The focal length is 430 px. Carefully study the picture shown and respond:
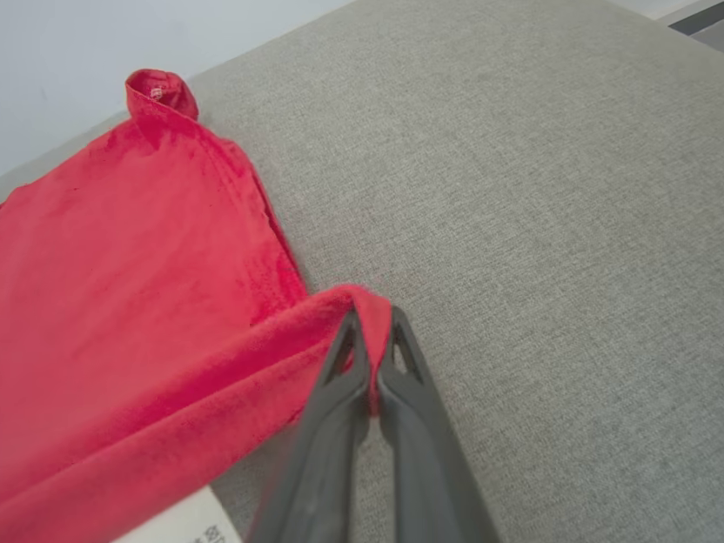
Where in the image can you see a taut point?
(372, 309)

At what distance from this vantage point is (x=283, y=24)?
0.57 metres

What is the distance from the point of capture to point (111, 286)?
0.22m

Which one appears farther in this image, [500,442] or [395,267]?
[395,267]

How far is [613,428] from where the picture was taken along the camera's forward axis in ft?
0.45

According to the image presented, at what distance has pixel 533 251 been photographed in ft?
0.59

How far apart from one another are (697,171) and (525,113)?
89 mm

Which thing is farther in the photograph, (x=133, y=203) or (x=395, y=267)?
(x=133, y=203)

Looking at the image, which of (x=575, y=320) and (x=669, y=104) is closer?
(x=575, y=320)

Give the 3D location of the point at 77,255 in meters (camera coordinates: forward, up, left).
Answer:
(0.251, 0.009, 0.160)

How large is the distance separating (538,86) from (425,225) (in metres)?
0.12

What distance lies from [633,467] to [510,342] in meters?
0.06

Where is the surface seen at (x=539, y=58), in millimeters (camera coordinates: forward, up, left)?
(266, 130, -109)

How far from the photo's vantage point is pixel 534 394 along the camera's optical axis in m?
0.15

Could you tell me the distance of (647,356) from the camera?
14.7cm

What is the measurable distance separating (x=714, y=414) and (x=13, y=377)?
0.29 m

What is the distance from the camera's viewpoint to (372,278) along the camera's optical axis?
7.61 inches

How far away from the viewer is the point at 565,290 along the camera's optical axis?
16.8 centimetres
